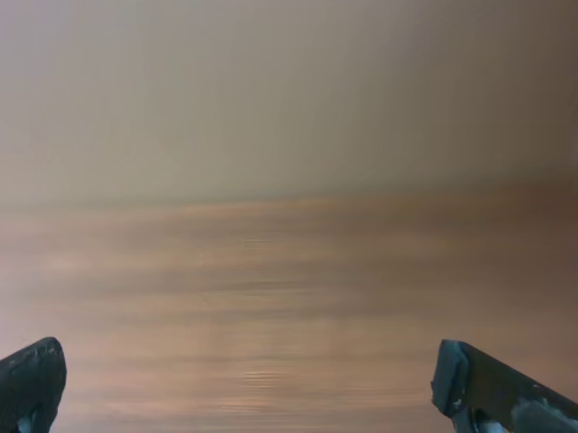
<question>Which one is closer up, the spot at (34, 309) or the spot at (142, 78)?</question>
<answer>spot at (34, 309)</answer>
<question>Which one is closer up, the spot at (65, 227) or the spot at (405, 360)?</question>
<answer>spot at (405, 360)</answer>
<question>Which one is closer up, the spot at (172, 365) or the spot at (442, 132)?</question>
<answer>spot at (172, 365)</answer>
